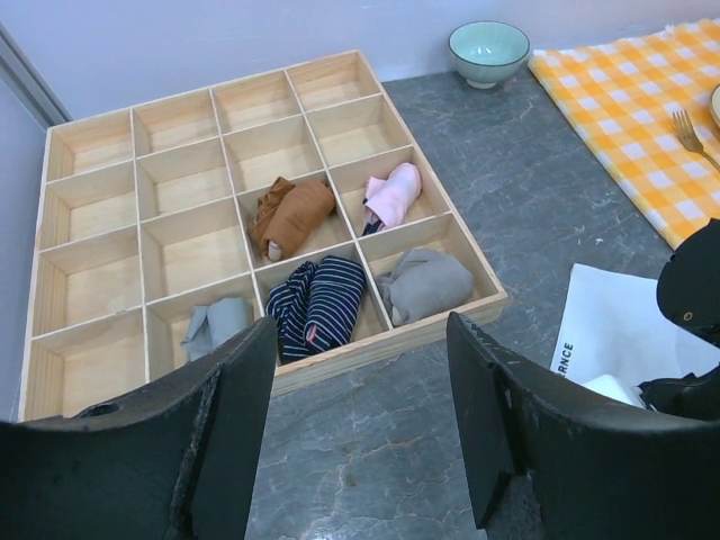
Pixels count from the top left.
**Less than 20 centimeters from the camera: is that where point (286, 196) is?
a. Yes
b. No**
b

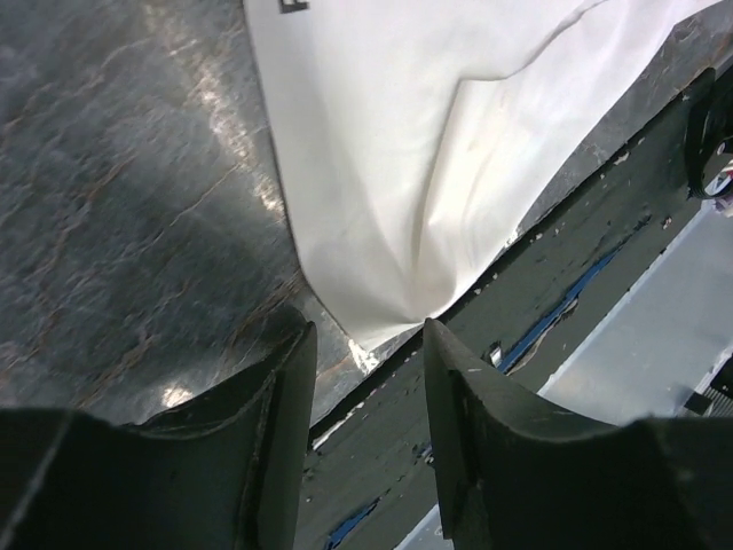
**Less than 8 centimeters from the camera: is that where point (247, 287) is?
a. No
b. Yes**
a

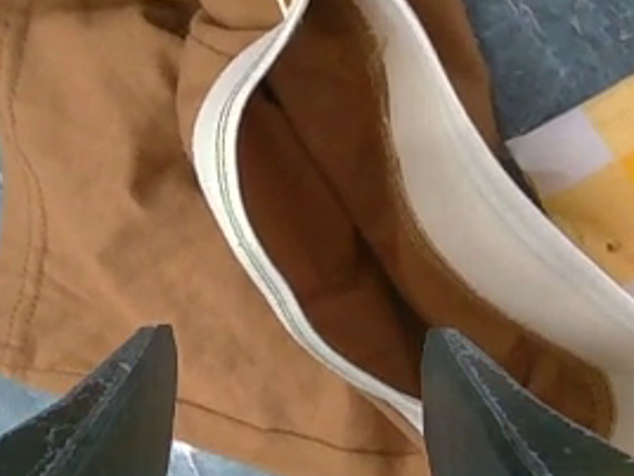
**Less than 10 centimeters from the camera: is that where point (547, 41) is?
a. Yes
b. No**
b

